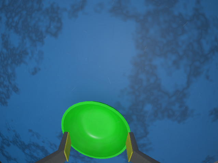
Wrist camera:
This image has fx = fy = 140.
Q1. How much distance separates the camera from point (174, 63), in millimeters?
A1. 147 millimeters or so.

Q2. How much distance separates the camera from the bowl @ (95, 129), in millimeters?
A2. 184 millimeters or so.

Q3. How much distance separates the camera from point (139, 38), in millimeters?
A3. 146 millimeters or so.

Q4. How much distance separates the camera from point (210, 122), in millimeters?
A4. 156 millimeters or so.

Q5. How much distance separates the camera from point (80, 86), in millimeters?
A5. 174 millimeters or so.

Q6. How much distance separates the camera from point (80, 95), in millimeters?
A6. 177 millimeters or so.

